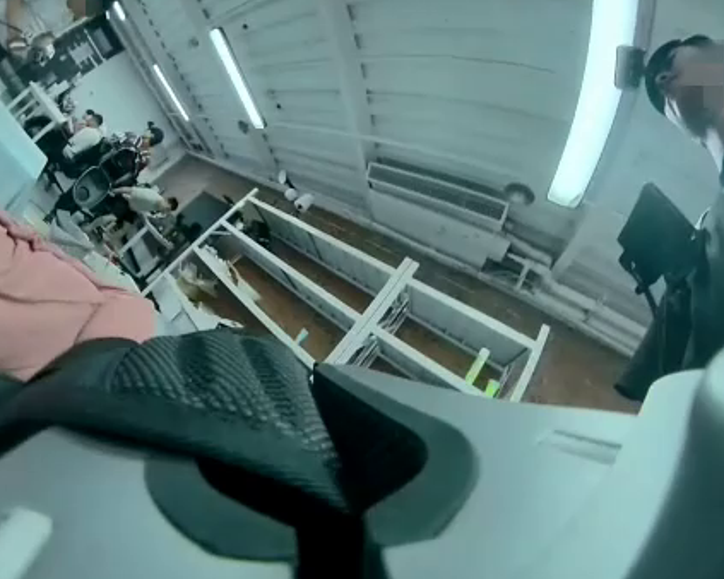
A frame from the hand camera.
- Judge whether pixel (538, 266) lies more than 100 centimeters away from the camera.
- yep
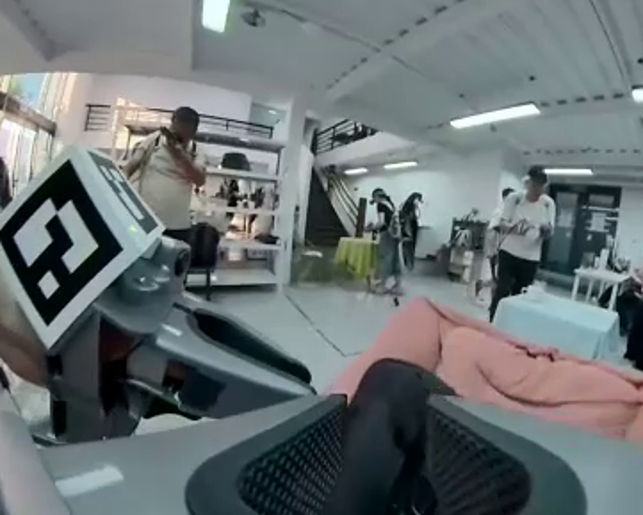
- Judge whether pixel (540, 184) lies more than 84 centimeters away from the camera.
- yep
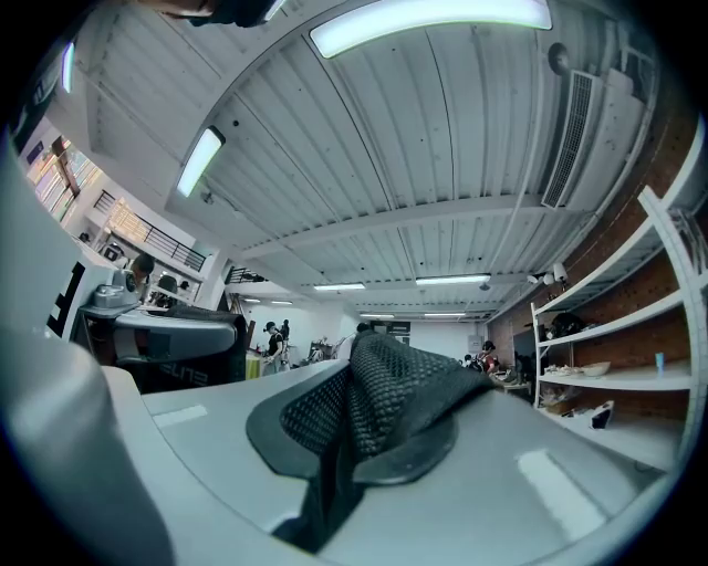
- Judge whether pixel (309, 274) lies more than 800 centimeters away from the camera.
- nope
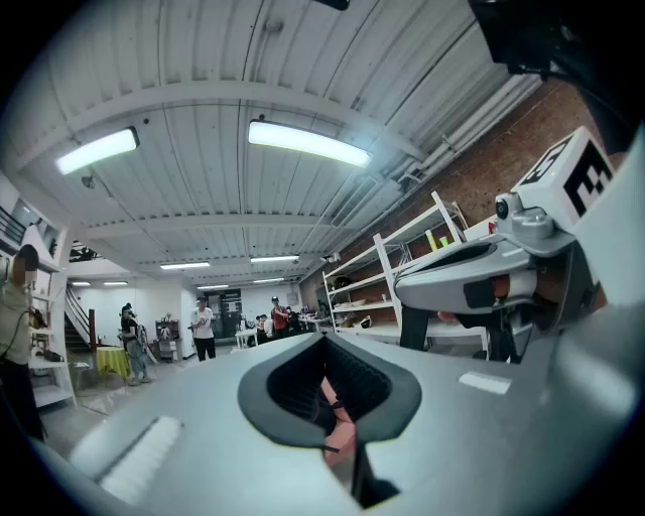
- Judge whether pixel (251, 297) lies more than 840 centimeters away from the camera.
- nope
